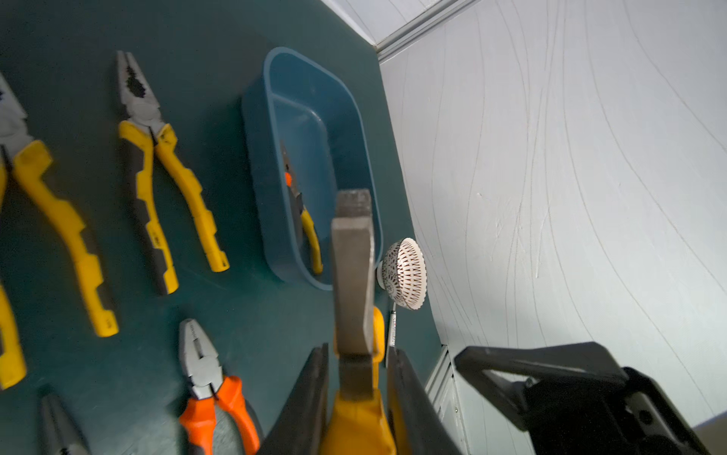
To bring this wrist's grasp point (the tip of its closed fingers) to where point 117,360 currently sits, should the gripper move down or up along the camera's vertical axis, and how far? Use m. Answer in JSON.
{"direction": "down", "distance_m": 0.039}

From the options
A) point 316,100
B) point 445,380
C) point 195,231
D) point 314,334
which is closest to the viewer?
point 195,231

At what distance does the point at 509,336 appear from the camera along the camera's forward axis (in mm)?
571

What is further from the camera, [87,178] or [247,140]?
[247,140]

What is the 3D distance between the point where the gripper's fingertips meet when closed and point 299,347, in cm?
22.4

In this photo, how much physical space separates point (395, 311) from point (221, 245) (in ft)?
1.107

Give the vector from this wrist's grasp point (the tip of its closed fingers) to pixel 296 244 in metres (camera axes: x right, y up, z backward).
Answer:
(-0.058, 0.030, -0.137)

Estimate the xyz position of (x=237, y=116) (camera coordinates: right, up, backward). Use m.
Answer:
(-0.133, 0.105, -0.279)

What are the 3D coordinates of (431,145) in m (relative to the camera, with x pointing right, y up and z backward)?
(0.175, 0.170, -0.620)

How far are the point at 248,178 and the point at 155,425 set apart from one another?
205 mm

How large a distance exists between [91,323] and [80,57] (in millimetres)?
176

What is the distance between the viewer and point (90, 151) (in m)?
0.178

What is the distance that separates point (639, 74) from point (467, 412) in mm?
743

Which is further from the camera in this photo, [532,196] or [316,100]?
[532,196]

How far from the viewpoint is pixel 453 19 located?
1.867 ft

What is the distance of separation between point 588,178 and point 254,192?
1.879 ft

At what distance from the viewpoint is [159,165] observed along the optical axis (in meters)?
0.211

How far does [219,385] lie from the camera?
20.4cm

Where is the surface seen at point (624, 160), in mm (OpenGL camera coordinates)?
(461, 95, -441)

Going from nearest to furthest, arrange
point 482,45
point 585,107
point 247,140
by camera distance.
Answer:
1. point 247,140
2. point 585,107
3. point 482,45

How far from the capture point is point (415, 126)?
2.092 ft

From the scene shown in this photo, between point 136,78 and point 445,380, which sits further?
point 445,380

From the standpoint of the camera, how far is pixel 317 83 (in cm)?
33.2

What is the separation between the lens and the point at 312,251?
31.5 centimetres

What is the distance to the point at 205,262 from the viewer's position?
0.743ft

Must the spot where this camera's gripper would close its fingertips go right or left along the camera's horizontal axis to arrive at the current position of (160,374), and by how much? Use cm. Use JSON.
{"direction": "left", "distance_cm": 14.7}

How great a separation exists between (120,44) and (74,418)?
250 millimetres
